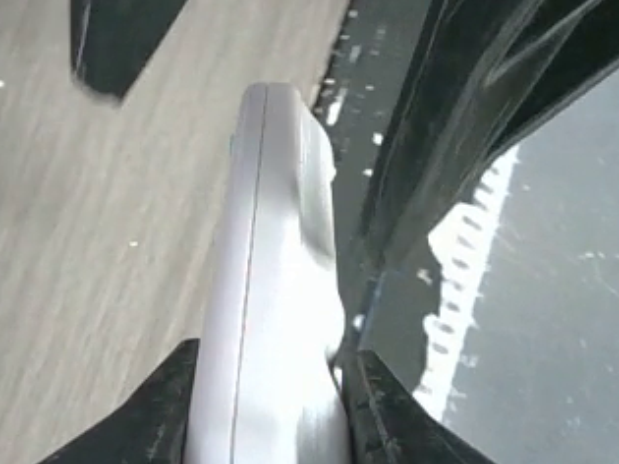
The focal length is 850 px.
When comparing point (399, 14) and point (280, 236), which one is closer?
point (280, 236)

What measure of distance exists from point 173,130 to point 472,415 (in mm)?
221

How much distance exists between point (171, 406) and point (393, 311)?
310 millimetres

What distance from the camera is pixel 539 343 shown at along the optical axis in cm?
47.8

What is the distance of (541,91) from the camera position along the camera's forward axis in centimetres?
15.0

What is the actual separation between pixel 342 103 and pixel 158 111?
3.68 inches

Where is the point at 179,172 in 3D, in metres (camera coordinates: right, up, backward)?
(-0.053, 0.024, -0.343)

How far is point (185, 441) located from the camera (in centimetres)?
10.1

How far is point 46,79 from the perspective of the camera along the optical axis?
30.9cm

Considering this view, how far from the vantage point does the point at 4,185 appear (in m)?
0.302

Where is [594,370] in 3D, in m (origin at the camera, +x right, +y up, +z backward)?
(0.170, -0.083, -0.509)

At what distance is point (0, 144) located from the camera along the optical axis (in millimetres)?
300

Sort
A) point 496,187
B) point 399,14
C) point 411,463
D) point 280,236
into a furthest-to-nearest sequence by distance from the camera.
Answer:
point 496,187
point 399,14
point 280,236
point 411,463

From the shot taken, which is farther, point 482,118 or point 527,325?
point 527,325

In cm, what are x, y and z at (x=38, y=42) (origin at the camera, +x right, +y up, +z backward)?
(-9.9, 6.9, -30.8)

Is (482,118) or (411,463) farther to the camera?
(482,118)

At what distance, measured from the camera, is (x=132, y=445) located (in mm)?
93

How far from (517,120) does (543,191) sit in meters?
0.339

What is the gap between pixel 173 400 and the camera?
0.356 ft

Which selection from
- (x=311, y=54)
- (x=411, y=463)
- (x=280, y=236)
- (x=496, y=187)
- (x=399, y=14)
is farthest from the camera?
(x=496, y=187)

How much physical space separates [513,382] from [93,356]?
0.799 feet

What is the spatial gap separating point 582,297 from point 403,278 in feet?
0.471

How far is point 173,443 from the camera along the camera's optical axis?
0.096 meters
